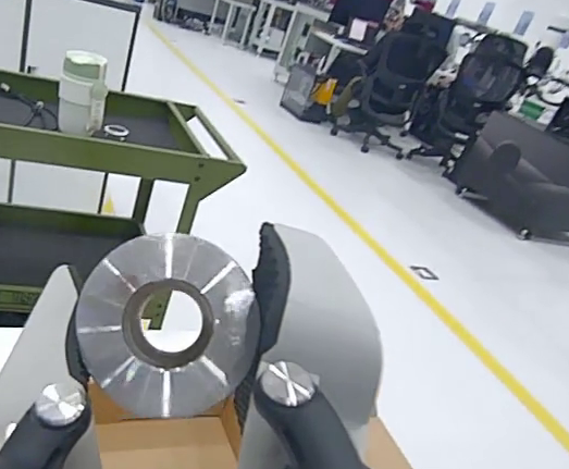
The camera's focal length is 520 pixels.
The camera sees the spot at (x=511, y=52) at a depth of 4.43 m.
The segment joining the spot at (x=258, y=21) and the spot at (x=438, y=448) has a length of 5.76 m.
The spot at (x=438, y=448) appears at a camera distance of 1.65 m.
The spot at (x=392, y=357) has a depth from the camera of 2.00 m.
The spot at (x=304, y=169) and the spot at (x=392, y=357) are 1.86 m apart.
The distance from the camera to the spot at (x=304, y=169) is 3.61 m.
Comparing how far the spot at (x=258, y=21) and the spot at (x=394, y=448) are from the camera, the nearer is the spot at (x=394, y=448).
